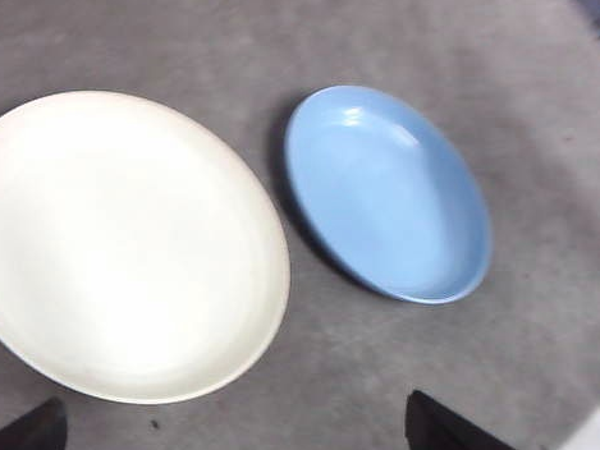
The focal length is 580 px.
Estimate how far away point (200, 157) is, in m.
0.406
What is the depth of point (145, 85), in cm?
42.8
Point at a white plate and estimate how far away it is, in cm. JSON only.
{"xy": [117, 242], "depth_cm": 36.2}
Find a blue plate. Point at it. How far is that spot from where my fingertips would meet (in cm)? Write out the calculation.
Where the fingertips would meet: pixel (243, 411), depth ≈ 12.3 cm
Blue plate: pixel (386, 193), depth ≈ 50.1 cm
Forward = object depth − fingertip depth = 50.1 − 12.3 = 37.8 cm
Right of the fingertips ≈ 12.7 cm
Down from the fingertips ≈ -9.7 cm
Distance = √(forward² + right² + down²) = √(37.8² + 12.7² + (-9.7)²) = 41.0 cm
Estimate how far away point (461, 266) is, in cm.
49.1
